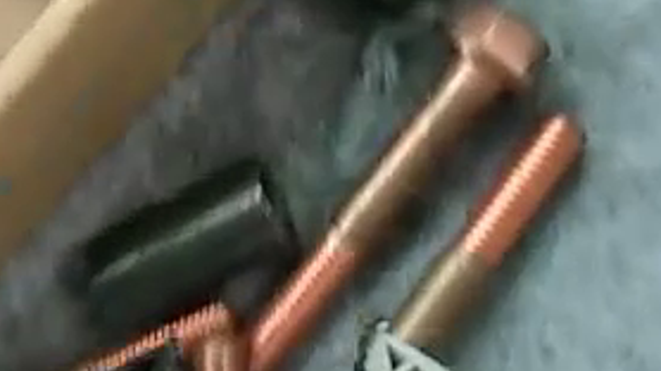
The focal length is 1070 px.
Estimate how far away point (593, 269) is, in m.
0.184
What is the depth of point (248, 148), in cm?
19.8
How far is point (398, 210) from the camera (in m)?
0.186
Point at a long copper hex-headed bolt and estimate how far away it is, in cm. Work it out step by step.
Pixel: (502, 53)
Edges: (308, 331), (515, 18)
Span in the image = √((515 − 308)² + (331 − 18)²) = 375 px
Real span ≈ 6.5 cm
Distance = focal length × real span / span in the image = 1070 × 6.5 / 375 = 18.5 cm
